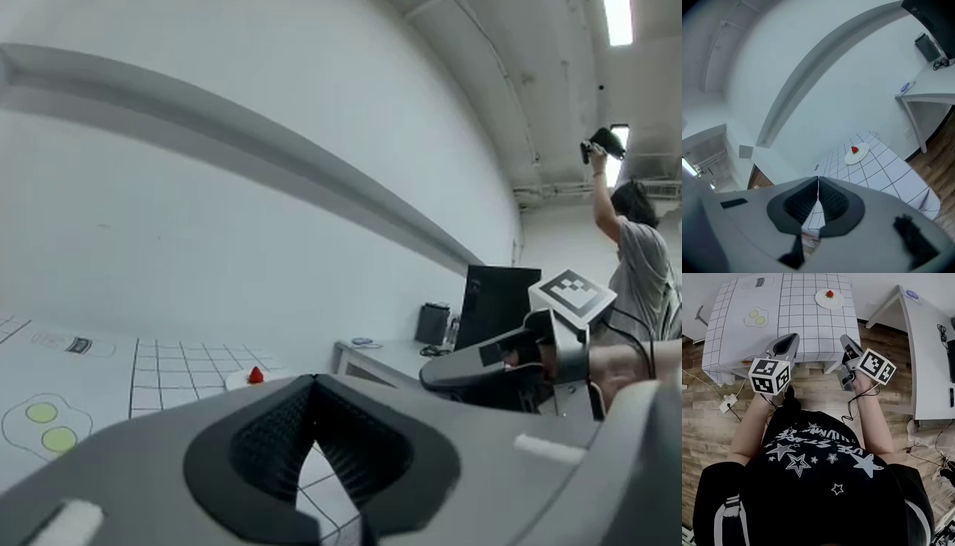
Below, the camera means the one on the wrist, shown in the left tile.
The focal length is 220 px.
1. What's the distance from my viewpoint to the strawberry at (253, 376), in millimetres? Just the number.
450
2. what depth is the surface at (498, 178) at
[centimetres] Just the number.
256.2
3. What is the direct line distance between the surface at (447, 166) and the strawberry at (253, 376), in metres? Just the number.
1.629
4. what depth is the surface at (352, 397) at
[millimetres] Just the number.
87
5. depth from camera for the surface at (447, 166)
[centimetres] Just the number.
139.5
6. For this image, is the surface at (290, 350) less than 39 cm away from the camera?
No
